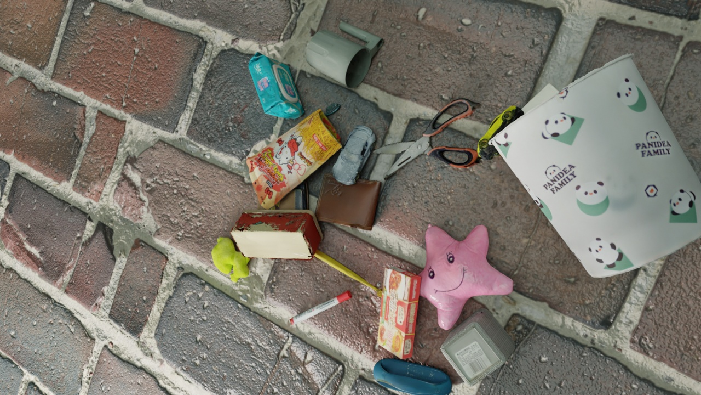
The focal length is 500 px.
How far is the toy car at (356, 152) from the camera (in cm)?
98.2
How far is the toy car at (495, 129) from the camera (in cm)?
87.3
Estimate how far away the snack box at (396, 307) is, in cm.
92.1
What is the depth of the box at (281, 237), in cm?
100.8
